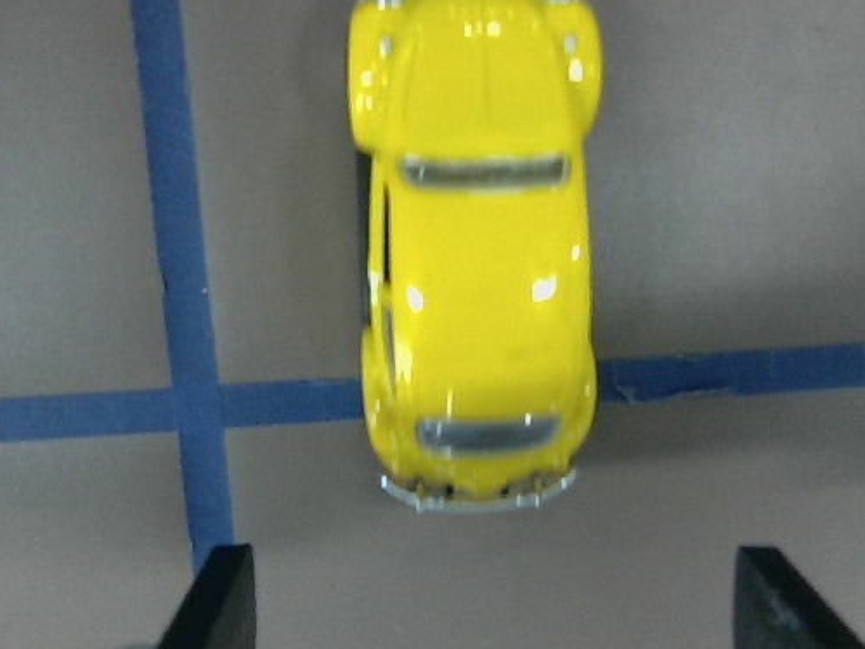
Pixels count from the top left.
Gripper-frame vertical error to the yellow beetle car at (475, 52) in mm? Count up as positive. 97
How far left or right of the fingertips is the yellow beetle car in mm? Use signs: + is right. -4
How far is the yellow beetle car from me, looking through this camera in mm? 132
